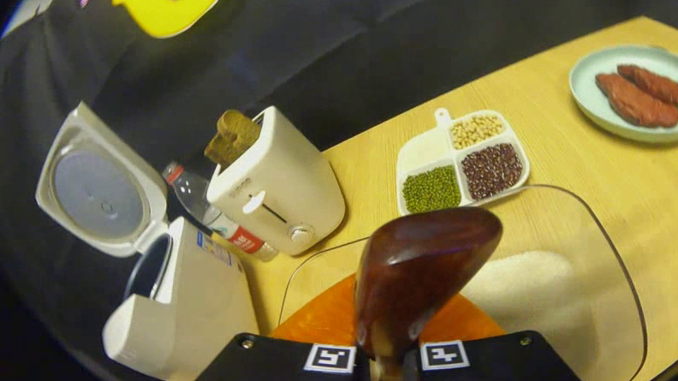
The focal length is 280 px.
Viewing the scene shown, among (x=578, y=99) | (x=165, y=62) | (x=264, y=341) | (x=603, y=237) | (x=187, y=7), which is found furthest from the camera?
(x=165, y=62)

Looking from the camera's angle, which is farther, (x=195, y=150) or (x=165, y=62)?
(x=195, y=150)

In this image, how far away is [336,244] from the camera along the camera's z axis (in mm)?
369

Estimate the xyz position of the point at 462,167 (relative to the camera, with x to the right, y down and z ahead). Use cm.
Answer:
(14.7, -2.9, 30.4)

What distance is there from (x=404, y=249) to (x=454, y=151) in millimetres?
306

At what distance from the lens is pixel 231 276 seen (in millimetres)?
342

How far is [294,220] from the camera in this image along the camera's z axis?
1.153 ft

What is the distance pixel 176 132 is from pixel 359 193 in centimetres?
54.5

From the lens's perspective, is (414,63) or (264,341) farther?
(414,63)

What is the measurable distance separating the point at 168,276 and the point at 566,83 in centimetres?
58.8

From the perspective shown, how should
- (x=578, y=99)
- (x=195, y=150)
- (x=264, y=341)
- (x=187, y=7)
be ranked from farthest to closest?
(x=195, y=150)
(x=187, y=7)
(x=578, y=99)
(x=264, y=341)

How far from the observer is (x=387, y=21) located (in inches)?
16.62

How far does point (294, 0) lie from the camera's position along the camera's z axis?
406 mm

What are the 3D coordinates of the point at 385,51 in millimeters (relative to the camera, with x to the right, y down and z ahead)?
(83, -304, 468)

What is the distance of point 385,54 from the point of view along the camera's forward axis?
471 millimetres

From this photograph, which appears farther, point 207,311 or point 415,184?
point 415,184

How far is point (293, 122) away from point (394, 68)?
0.259 m

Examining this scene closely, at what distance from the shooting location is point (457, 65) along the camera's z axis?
1.517ft

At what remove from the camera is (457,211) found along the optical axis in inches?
2.41

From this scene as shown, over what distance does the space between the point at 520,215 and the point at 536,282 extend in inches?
3.21

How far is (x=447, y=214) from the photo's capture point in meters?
0.061

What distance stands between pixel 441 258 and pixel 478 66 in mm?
563

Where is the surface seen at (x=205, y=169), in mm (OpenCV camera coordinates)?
(-379, -56, 716)
